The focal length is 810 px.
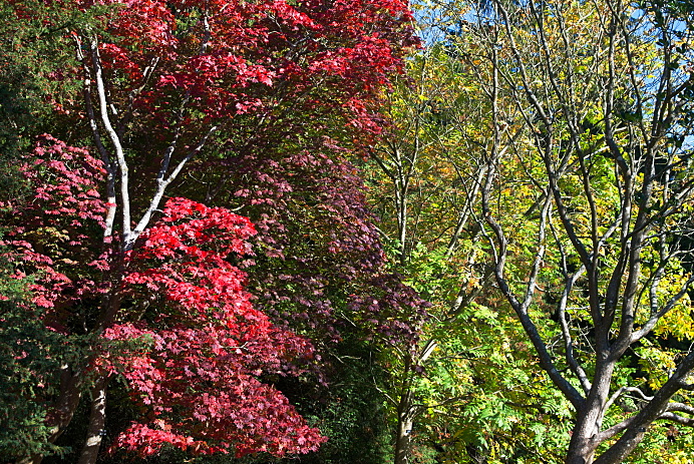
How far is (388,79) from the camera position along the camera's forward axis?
1167 cm

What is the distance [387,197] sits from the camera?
49.1 ft

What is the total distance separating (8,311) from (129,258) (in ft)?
5.25

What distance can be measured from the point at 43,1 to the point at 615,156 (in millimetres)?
6388

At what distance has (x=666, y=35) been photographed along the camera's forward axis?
7.48 meters

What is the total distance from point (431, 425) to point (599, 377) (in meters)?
5.47

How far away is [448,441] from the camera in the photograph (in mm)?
14307

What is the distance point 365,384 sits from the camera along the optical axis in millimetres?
14833

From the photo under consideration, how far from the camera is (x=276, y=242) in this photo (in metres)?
10.5

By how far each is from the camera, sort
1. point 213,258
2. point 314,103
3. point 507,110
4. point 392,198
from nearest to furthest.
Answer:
1. point 213,258
2. point 314,103
3. point 507,110
4. point 392,198

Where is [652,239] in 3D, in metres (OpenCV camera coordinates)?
(4.34, 0.10, 11.38)

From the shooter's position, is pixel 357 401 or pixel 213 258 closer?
pixel 213 258

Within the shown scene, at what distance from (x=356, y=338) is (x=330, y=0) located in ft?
20.4

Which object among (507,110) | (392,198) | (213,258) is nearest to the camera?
(213,258)

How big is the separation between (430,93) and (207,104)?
4.78 m

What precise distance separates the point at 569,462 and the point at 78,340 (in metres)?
5.67

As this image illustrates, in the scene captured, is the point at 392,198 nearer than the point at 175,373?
No

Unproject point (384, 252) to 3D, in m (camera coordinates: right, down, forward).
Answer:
(0.58, 0.31, 12.43)

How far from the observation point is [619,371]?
1288cm

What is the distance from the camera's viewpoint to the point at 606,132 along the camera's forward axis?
9044mm

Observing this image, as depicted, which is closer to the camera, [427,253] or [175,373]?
[175,373]

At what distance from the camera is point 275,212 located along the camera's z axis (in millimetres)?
10699

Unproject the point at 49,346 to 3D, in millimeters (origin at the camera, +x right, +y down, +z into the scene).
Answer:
(-2890, 1110, 8051)
